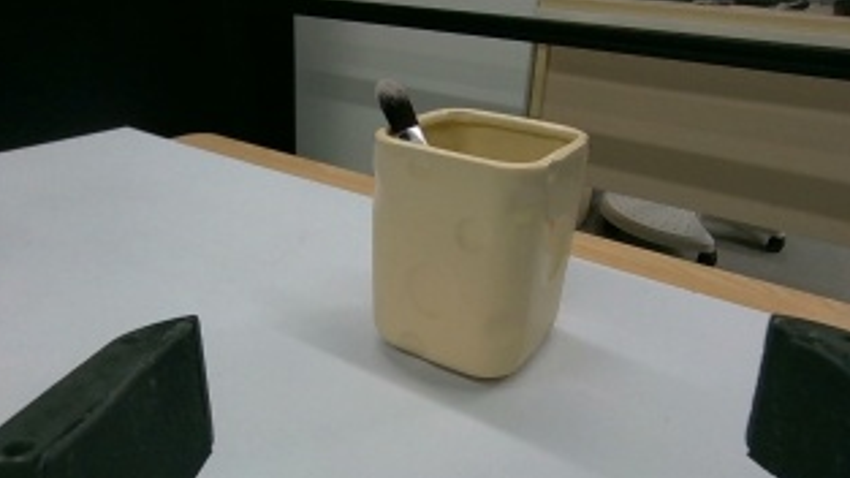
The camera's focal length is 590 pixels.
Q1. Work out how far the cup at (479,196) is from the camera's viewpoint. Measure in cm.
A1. Approximately 23.3cm.

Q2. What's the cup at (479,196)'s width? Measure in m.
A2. Approximately 0.092m.

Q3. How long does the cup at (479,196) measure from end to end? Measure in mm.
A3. Approximately 133mm.

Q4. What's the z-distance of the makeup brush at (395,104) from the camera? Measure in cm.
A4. Approximately 26.2cm.

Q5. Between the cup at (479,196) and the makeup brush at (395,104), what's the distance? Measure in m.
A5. Approximately 0.064m.

